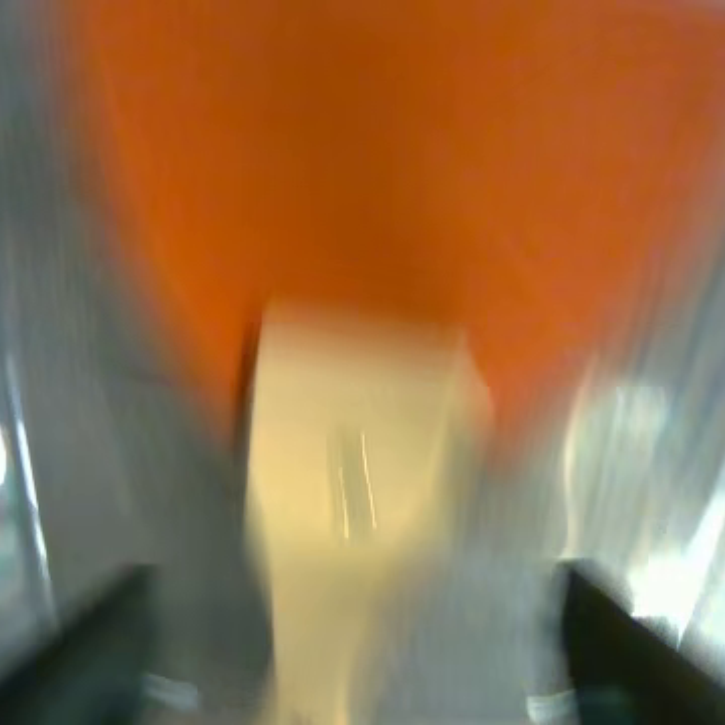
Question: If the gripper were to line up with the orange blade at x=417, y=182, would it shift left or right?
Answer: right

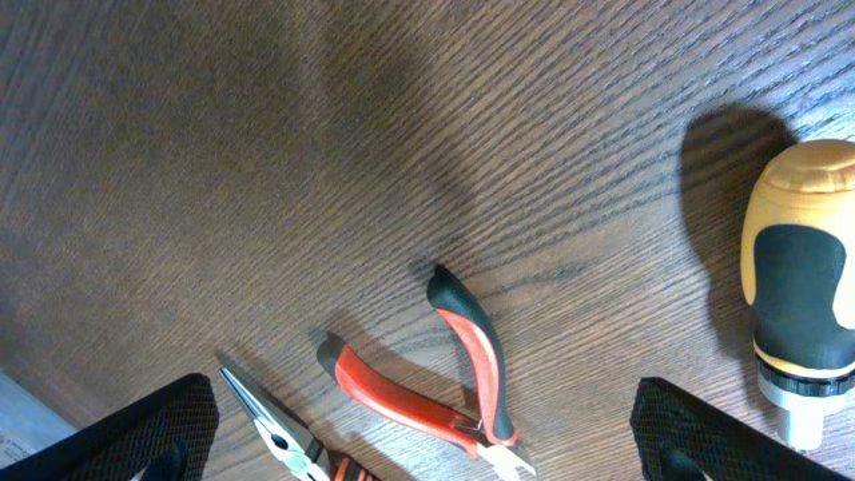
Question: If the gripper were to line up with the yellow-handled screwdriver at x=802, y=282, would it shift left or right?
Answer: right

